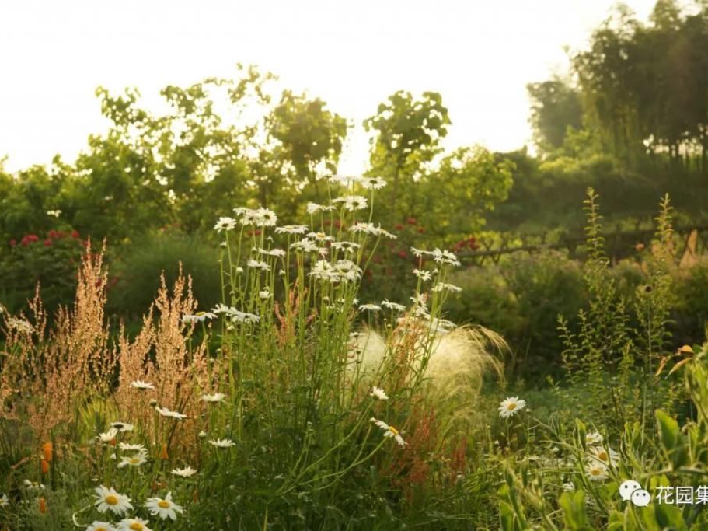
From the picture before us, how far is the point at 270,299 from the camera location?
3.74 metres

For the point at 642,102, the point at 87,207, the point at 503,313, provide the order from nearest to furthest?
the point at 503,313
the point at 87,207
the point at 642,102

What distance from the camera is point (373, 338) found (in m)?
5.19

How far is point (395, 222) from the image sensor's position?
37.4ft

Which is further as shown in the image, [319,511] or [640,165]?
[640,165]

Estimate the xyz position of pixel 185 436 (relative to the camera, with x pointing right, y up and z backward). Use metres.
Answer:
(-0.73, -0.74, -3.82)

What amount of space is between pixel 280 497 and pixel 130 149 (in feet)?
33.5

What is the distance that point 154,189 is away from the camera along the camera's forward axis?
12.5 metres

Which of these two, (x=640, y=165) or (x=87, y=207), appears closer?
(x=87, y=207)

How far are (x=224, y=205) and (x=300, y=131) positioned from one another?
1634mm

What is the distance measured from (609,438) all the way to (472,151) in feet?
33.0

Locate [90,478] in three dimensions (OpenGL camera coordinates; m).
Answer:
(-1.14, -0.92, -3.82)

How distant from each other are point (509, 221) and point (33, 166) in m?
17.3

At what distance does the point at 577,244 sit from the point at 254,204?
16.2ft

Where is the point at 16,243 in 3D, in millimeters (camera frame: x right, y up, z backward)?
(-4144, 267, -10784)

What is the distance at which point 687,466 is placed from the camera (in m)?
1.38

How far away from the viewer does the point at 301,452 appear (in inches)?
122

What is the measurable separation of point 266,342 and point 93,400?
107 cm

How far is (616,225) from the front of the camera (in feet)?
43.6

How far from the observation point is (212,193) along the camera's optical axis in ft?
40.1

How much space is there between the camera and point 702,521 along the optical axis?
1991 millimetres

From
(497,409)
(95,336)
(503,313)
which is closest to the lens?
(95,336)
